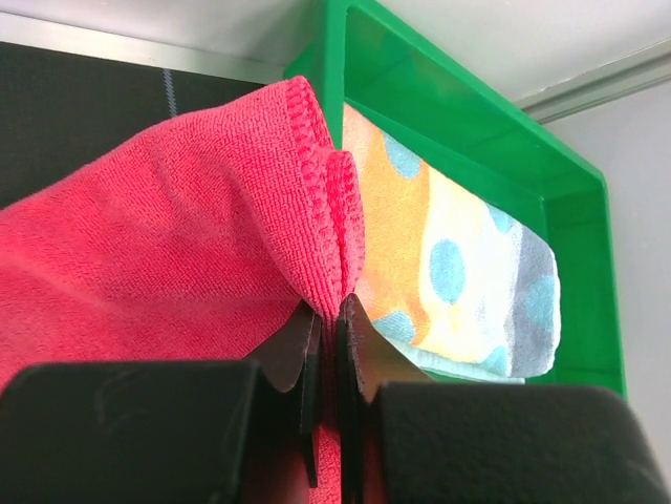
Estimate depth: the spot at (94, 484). ~28 mm
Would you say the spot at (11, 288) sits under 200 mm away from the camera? Yes
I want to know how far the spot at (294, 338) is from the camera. ~96 mm
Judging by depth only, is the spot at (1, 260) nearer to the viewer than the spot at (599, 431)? No
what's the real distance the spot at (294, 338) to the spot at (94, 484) ~69 mm
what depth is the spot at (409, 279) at ~252 mm
